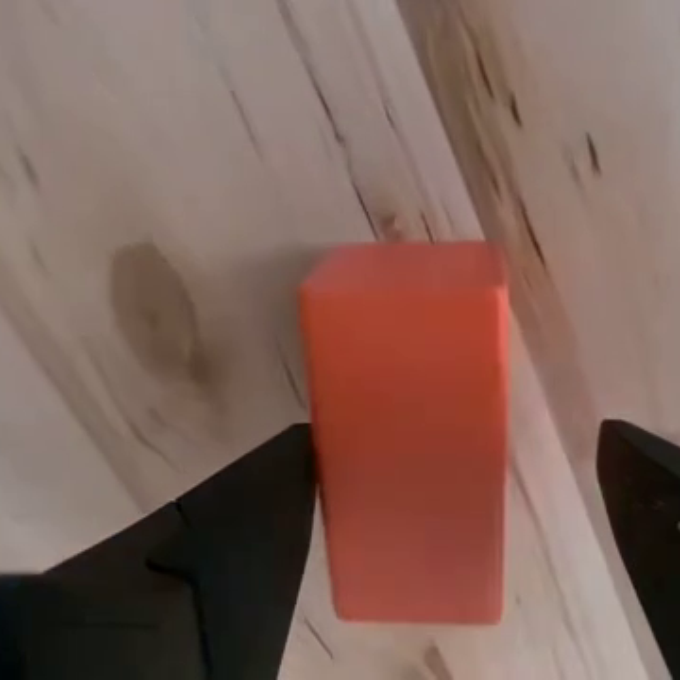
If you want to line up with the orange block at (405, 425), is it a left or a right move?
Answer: That's left.
